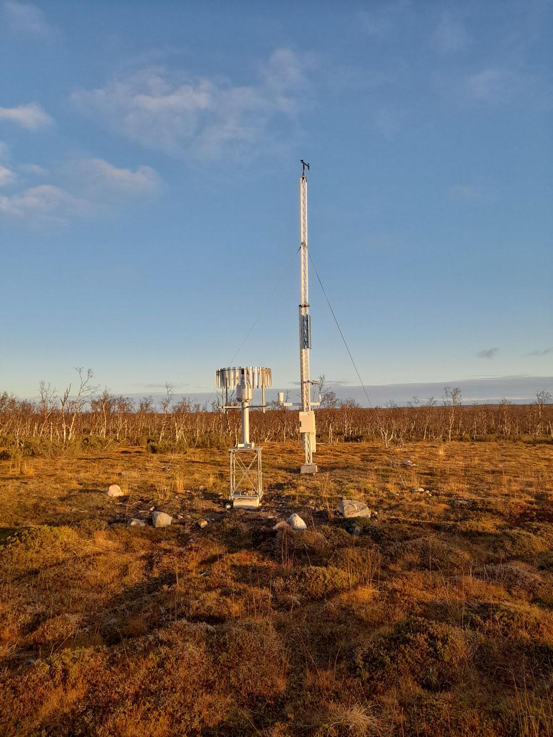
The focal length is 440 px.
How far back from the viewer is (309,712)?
4746 millimetres

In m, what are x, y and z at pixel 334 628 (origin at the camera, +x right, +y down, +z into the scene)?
(0.86, 3.85, 6.52)

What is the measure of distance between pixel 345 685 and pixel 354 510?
7437 millimetres

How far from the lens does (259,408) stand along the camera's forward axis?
15.5m

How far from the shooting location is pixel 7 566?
8672mm

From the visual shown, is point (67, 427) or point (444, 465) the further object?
point (67, 427)

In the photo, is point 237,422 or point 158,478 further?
point 237,422

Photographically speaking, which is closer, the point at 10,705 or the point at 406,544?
the point at 10,705

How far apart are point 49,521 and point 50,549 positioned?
294cm

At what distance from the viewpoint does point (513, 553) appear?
9.67 metres

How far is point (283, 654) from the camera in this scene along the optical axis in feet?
18.9

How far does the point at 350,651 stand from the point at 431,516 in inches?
293

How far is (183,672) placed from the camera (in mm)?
5301

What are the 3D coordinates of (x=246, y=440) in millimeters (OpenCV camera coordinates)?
(-1007, 2403, 14703)

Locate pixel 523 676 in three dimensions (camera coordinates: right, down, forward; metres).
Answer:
(3.02, 3.77, 5.38)

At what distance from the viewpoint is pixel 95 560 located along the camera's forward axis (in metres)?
9.21

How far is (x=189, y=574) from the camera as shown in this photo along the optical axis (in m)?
8.67

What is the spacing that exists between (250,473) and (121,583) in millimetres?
9311

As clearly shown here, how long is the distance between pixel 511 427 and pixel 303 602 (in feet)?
202

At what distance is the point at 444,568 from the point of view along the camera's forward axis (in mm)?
8891

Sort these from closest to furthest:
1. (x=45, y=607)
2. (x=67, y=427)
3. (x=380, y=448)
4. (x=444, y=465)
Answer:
(x=45, y=607), (x=444, y=465), (x=380, y=448), (x=67, y=427)

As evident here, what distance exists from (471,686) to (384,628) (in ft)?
4.58

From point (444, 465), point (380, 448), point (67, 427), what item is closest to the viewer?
point (444, 465)
